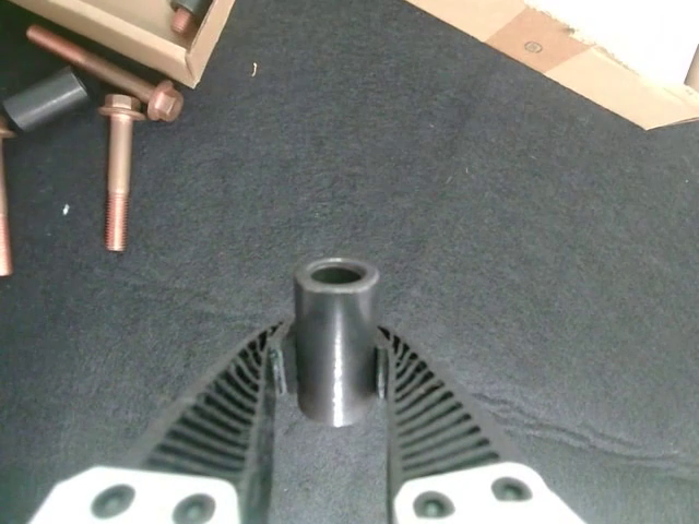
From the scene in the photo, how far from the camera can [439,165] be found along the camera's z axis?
28.2 cm

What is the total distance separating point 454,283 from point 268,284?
0.351 feet

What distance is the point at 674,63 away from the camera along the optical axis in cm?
27.1

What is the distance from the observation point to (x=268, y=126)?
0.856ft

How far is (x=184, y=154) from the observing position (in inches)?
9.94

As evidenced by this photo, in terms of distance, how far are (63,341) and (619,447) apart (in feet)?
1.082

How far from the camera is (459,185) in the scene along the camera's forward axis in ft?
0.936

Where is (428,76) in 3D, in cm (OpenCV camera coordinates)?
(3.7, -10.5, 27.9)

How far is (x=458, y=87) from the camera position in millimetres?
283

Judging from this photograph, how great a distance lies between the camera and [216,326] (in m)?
0.259

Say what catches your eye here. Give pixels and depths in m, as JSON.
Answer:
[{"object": "sleeve", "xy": [336, 361], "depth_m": 0.115}]

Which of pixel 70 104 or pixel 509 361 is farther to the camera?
pixel 509 361

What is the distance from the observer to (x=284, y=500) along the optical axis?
27.1 cm

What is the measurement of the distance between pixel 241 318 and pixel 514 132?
0.622 feet

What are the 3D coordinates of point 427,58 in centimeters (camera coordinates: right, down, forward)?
(3.7, -11.5, 27.8)

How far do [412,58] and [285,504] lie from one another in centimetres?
25.7

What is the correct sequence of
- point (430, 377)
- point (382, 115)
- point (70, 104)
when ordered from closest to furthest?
point (430, 377), point (70, 104), point (382, 115)
